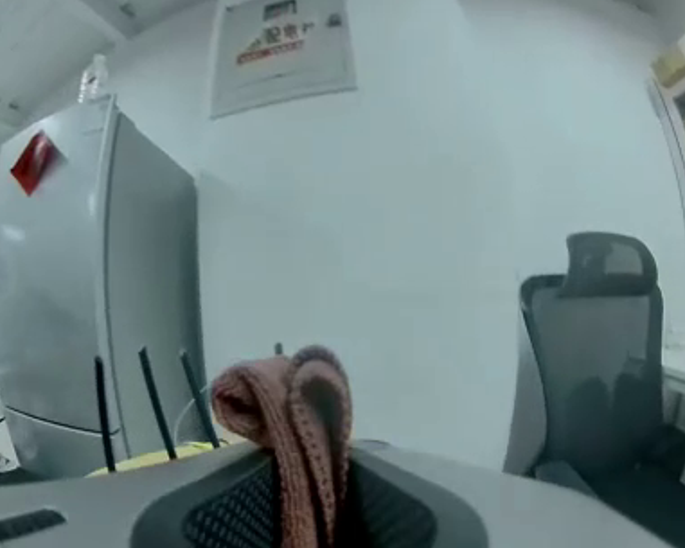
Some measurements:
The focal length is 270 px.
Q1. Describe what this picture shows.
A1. A gripper with a folded cloth is in front of a white wall, with a tall grey fridge on the left and a mesh-backed office chair on the right.

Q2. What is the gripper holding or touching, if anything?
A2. It is holding a folded, reddish-brown cloth.

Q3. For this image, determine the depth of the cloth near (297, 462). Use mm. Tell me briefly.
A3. Its depth is about 76mm.

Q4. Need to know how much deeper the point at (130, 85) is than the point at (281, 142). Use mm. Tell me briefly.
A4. The point at (130, 85) is farther by 360mm.

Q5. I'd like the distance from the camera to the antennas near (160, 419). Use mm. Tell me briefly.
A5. Somewhere near 279mm.

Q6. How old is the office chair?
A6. Can't tell from the photo.

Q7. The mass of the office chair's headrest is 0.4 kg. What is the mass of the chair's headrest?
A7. The headrest has a mass of 0.4 kg.

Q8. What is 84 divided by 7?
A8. 84 divided by 7 is 12.

